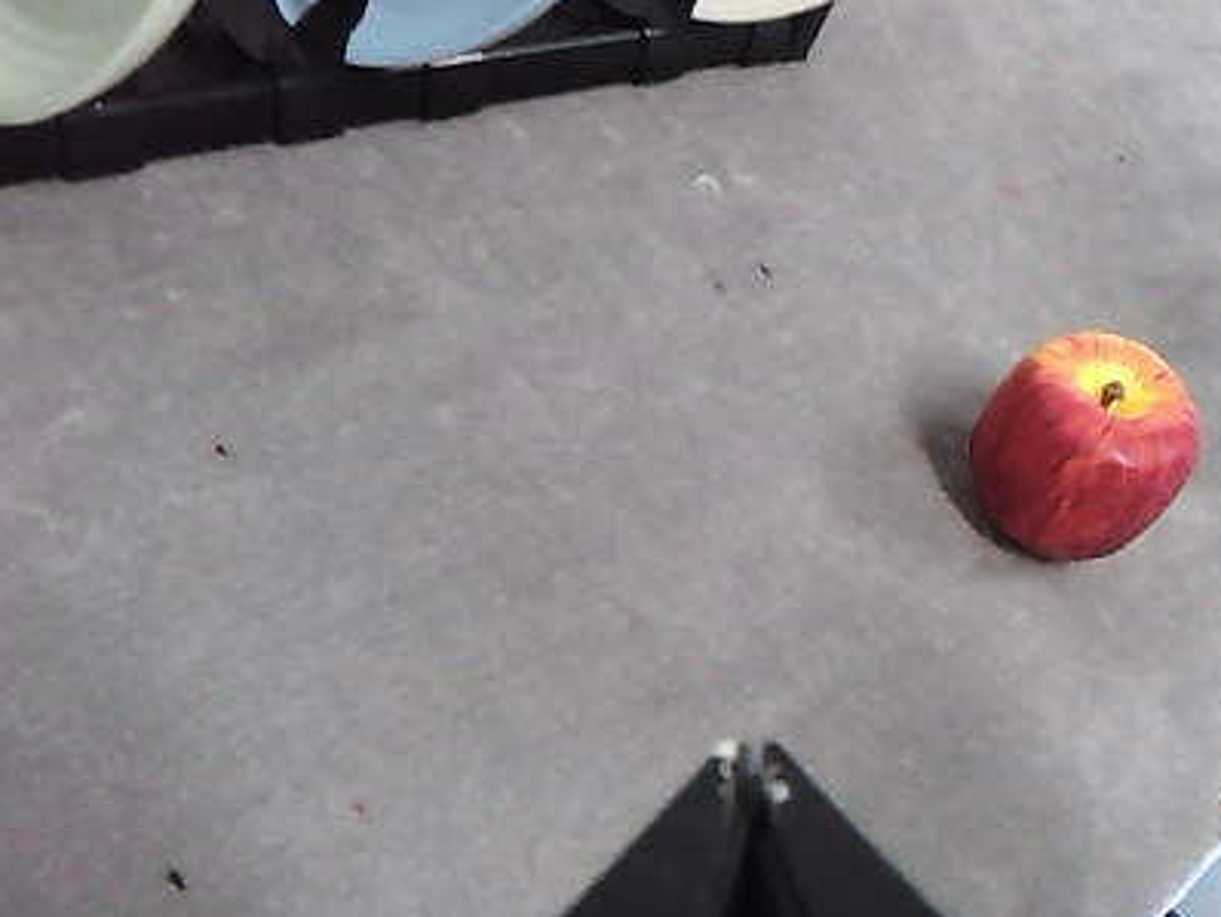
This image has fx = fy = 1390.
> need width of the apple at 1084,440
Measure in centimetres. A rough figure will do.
7 cm
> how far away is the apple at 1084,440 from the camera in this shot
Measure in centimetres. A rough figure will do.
43 cm
